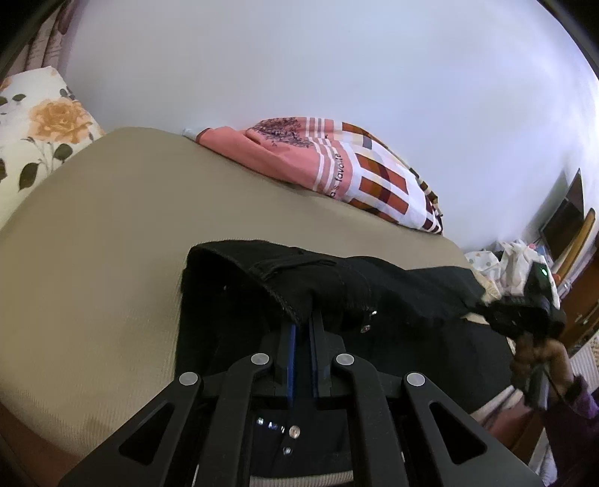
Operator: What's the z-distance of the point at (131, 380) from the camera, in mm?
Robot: around 128 mm
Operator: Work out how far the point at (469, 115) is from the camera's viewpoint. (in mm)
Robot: around 521 mm
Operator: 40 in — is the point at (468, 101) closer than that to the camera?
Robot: yes
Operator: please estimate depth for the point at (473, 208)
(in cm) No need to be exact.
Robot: around 79 cm
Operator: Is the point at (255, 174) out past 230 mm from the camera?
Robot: yes
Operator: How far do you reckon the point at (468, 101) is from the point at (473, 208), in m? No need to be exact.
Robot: around 0.48 m
